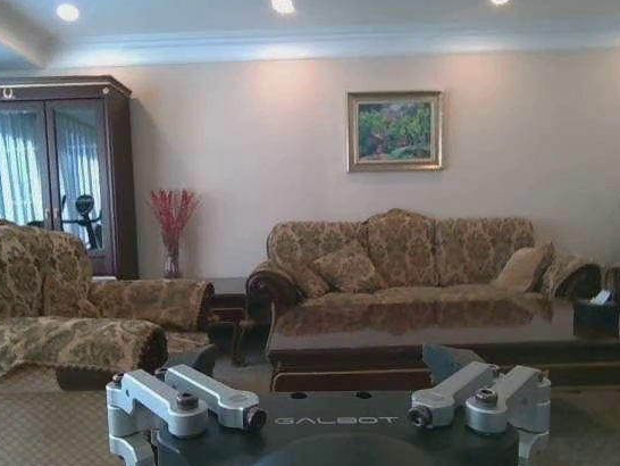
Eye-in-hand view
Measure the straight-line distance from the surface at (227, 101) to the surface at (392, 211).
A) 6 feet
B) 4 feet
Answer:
A) 6 feet
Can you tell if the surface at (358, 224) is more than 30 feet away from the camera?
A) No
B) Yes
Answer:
A) No
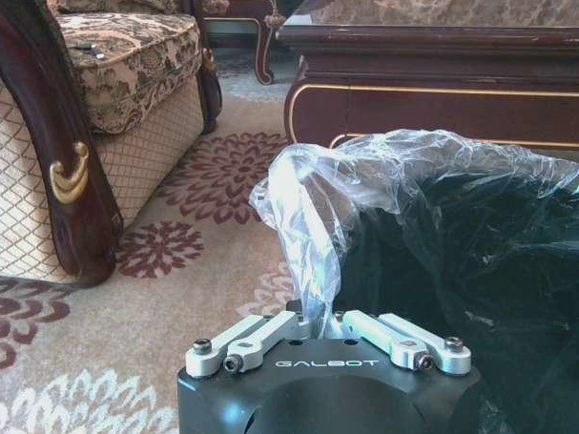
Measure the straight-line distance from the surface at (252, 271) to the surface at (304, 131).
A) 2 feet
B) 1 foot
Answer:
B) 1 foot
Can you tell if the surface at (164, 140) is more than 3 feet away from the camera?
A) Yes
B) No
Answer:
A) Yes
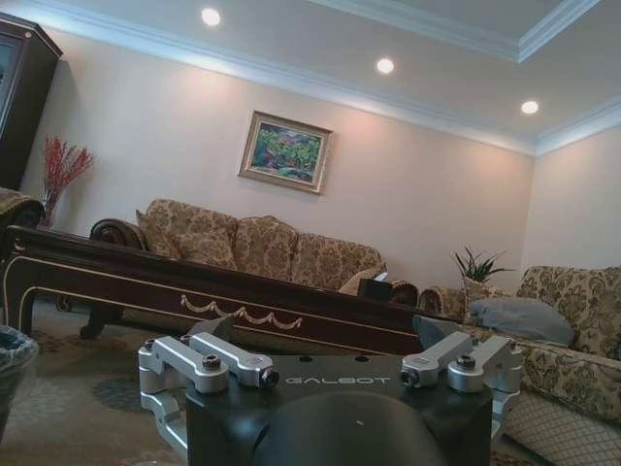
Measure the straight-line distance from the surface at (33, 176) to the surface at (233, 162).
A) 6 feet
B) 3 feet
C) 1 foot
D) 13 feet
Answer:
A) 6 feet
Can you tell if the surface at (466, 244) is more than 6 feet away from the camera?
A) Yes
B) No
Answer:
A) Yes
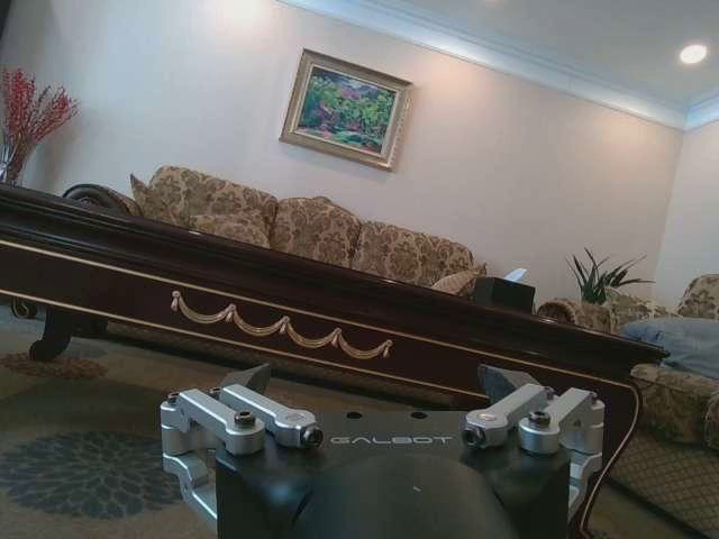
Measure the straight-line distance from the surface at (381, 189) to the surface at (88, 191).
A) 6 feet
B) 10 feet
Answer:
A) 6 feet
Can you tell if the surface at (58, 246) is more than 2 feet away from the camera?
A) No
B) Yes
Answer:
B) Yes
